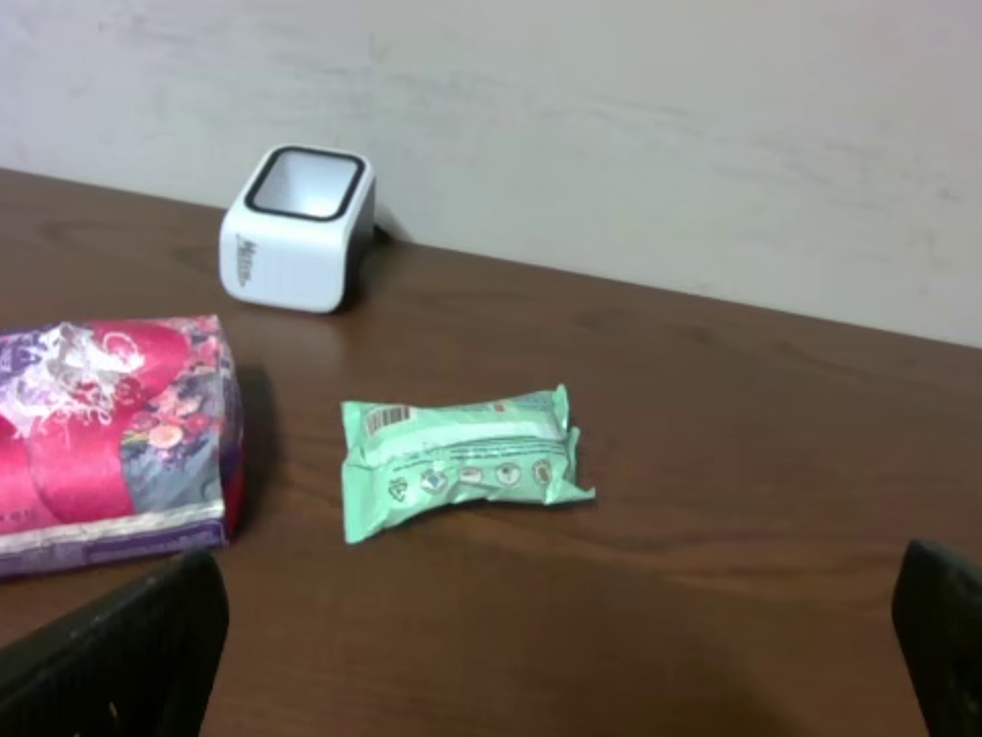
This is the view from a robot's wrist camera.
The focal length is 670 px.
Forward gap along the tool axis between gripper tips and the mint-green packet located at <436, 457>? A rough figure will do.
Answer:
20 cm forward.
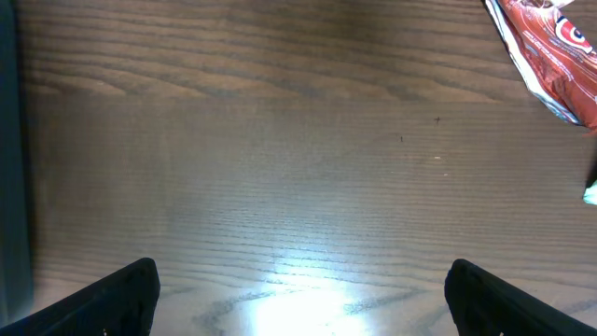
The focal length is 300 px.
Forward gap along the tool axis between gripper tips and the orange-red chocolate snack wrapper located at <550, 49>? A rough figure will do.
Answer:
22 cm forward.
